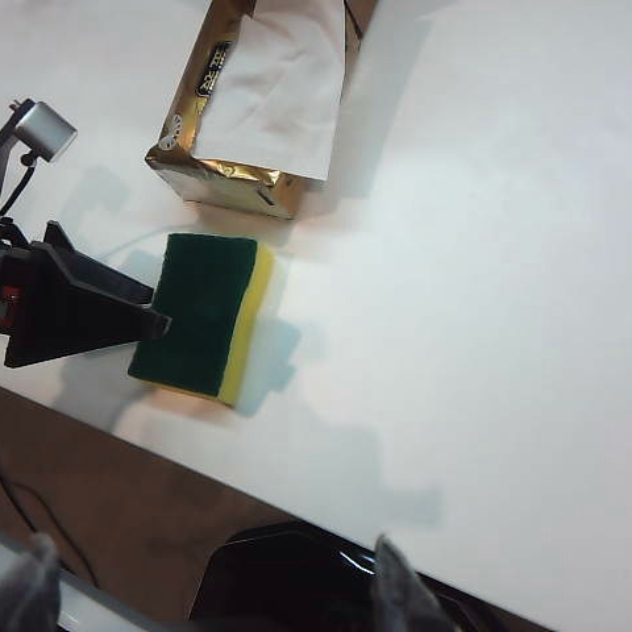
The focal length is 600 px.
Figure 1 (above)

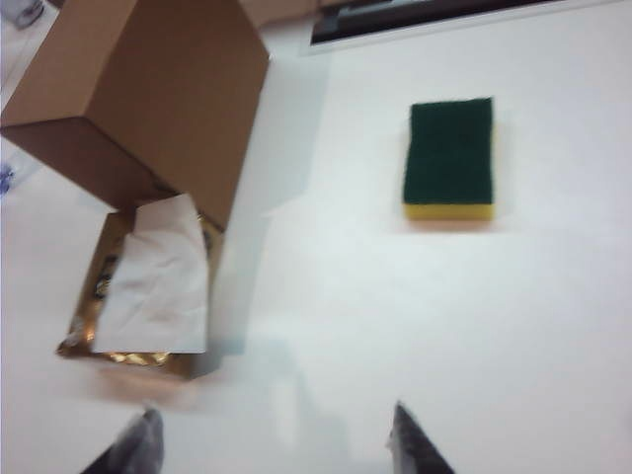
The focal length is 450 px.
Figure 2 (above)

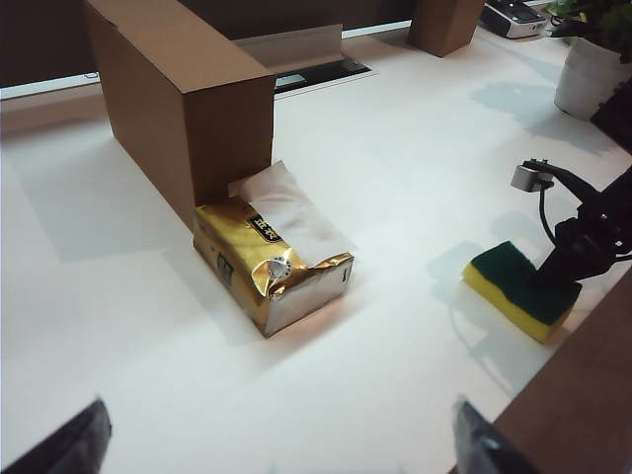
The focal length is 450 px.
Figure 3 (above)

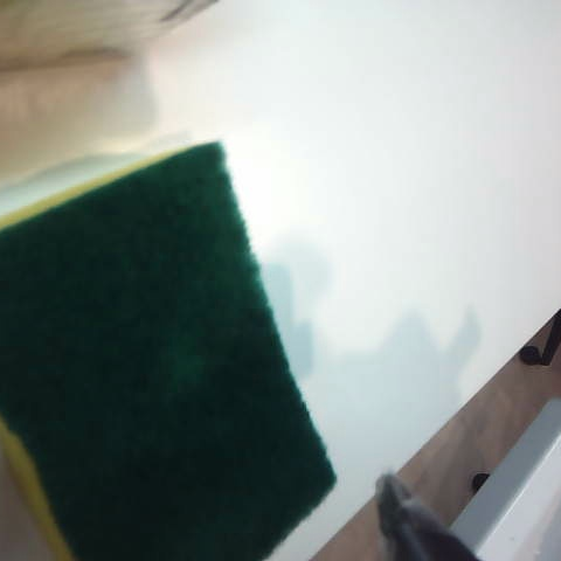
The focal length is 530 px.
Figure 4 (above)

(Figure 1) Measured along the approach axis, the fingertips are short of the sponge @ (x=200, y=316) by 10.3 in.
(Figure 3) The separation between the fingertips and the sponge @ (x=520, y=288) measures 16.8 in.
